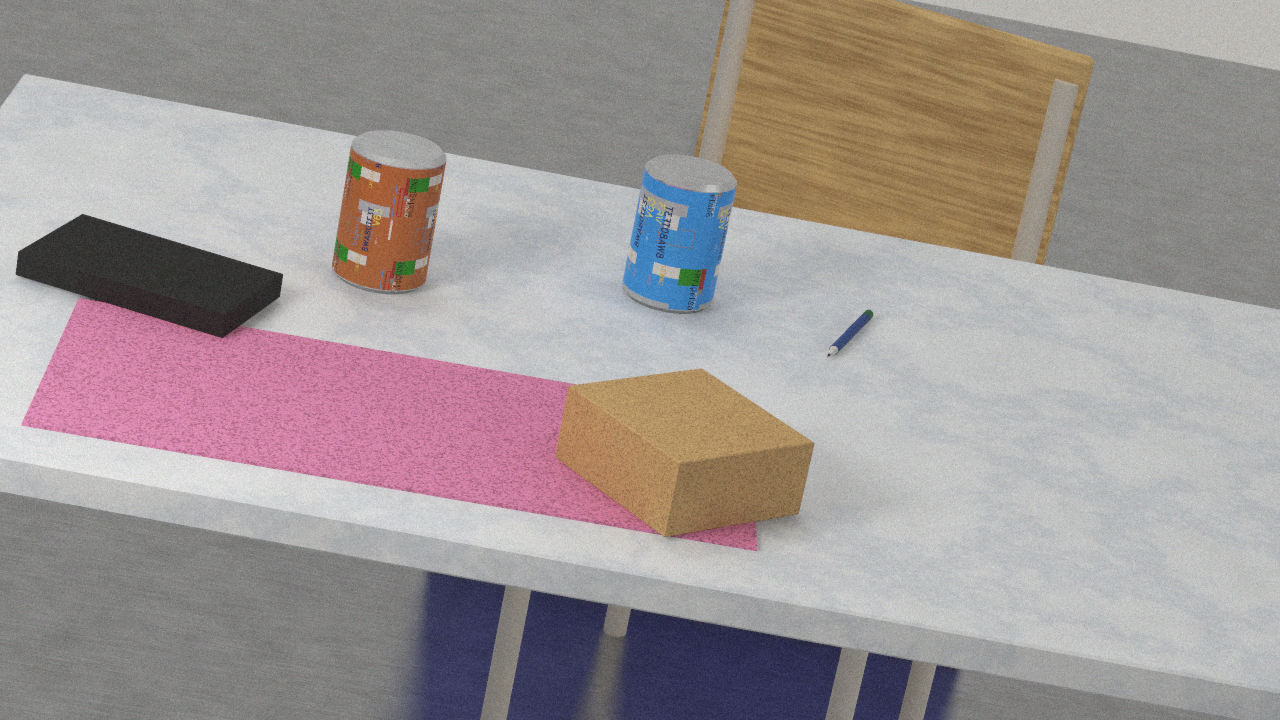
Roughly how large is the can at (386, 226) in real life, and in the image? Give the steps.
Real size ≈ 12.6 cm
Endpoints: (375, 292), (402, 132)
Size in pixels = √((402 - 375)² + (292 - 132)²) = 162 px
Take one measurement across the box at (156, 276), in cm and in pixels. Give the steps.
Real size ≈ 17.6 cm
Endpoints: (36, 241), (262, 308)
Size in pixels = √((262 - 36)² + (308 - 241)²) = 236 px
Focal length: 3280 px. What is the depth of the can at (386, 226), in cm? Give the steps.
Depth = focal length × real size / size in pixels = 3280 × 12.6 / 162 = 255.1 cm
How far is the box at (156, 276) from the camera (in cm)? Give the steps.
Depth = focal length × real size / size in pixels = 3280 × 17.6 / 236 = 244.6 cm
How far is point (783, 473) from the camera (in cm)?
226.0
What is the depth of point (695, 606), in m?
2.17
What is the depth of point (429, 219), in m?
2.52
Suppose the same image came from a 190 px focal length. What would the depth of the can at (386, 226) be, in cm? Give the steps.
Depth = focal length × real size / size in pixels = 190 × 12.6 / 162 = 14.8 cm
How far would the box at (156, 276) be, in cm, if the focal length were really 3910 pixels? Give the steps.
Depth = focal length × real size / size in pixels = 3910 × 17.6 / 236 = 291.6 cm
